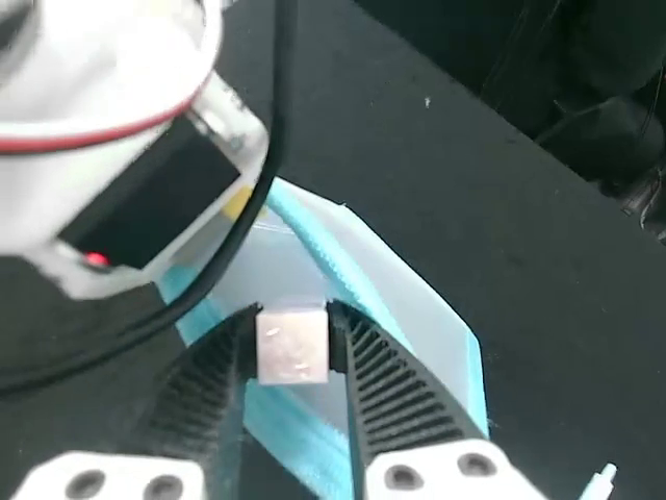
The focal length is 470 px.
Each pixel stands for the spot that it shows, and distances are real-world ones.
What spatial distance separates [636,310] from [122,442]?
367 mm

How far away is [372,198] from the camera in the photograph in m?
0.341

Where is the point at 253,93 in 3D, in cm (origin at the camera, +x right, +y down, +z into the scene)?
(-5.7, -11.8, 36.7)

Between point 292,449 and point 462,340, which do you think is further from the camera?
point 462,340

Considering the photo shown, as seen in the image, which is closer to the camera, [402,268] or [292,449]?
[292,449]

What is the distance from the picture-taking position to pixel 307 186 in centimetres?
33.3

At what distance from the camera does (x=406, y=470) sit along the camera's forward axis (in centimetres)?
7.6

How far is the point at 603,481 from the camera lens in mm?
274

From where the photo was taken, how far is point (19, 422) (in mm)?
226

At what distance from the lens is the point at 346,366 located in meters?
0.118

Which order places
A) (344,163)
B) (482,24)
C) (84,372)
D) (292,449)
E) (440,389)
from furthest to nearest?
(482,24) → (344,163) → (84,372) → (292,449) → (440,389)

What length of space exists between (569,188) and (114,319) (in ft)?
1.157

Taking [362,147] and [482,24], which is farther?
[482,24]

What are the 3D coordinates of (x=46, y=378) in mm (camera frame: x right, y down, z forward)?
(-141, 67, 237)

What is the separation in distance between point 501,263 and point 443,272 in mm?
47

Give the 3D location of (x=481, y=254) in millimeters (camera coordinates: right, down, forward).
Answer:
(110, 6, 336)

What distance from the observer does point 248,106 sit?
14.12 inches

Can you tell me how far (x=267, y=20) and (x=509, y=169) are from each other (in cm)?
24.4

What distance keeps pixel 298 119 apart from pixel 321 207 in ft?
0.275

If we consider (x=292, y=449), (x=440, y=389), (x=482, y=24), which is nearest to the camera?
(x=440, y=389)

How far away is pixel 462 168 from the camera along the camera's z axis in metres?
0.376

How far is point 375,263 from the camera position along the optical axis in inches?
12.22

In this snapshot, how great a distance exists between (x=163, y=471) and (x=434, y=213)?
29.9cm
